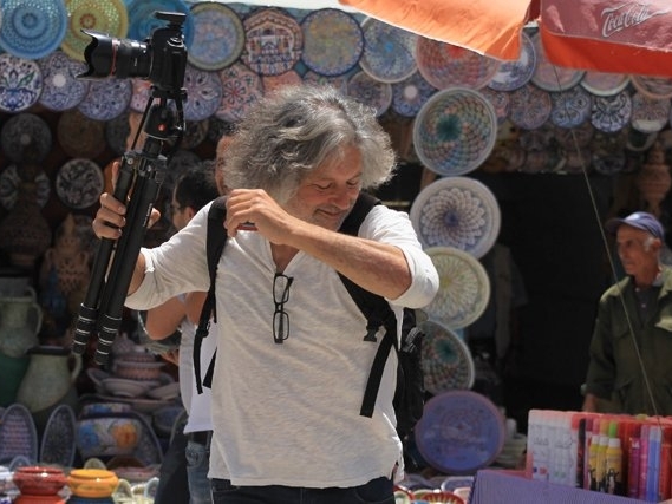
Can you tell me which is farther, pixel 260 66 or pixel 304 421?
pixel 260 66

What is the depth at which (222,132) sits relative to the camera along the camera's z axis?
14.5 m

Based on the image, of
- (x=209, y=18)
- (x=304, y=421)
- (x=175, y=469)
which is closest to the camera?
(x=304, y=421)

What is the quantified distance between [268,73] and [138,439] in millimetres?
2006

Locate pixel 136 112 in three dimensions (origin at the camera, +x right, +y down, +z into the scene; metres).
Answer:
(-0.94, -0.66, 13.39)

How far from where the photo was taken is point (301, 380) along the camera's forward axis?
18.9 feet

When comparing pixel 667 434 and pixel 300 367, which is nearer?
pixel 300 367

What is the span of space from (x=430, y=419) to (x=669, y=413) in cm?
167

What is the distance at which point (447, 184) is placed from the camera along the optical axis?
43.7ft

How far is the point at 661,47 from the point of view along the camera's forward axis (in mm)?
9215

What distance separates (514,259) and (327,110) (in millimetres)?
10843

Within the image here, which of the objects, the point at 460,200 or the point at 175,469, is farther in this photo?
the point at 460,200

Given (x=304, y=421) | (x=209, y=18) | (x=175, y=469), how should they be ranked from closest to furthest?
(x=304, y=421) < (x=175, y=469) < (x=209, y=18)

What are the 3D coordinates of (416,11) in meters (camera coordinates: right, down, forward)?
(0.28, -0.85, 10.01)

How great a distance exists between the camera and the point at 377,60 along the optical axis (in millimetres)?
13287

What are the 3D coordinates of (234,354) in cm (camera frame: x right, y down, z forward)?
(-21, 21, 592)

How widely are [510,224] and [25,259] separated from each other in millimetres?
3125

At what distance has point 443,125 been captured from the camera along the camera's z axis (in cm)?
1340

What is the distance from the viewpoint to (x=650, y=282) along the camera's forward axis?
1253 centimetres

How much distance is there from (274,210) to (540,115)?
8.42 m

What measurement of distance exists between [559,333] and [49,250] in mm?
3242

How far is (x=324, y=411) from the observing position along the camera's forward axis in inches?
226

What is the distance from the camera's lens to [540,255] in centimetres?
1668
